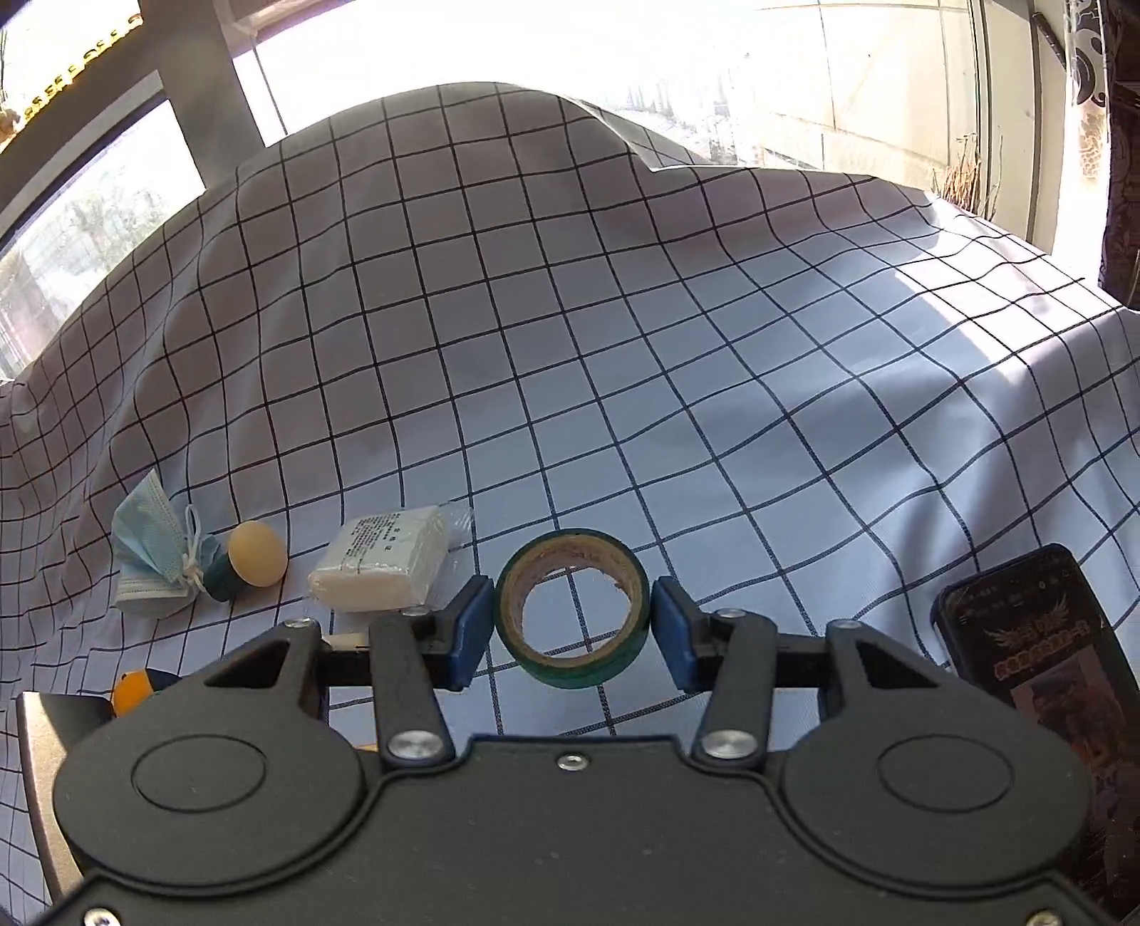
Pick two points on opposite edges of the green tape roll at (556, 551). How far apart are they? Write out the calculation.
True size ≈ 3.9 cm
Edges: (572, 530), (572, 688)
Size in pixels = 688 − 530 = 158 px
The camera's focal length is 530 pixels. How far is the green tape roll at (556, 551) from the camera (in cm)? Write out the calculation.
Distance = focal length × true size ÷ size in pixels = 530 × 3.9 ÷ 158 = 13.1 cm
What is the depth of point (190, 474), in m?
0.294
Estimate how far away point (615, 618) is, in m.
0.200
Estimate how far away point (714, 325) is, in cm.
29.5
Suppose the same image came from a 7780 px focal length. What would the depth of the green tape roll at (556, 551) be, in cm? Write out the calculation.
Distance = focal length × true size ÷ size in pixels = 7780 × 3.9 ÷ 158 = 192.0 cm
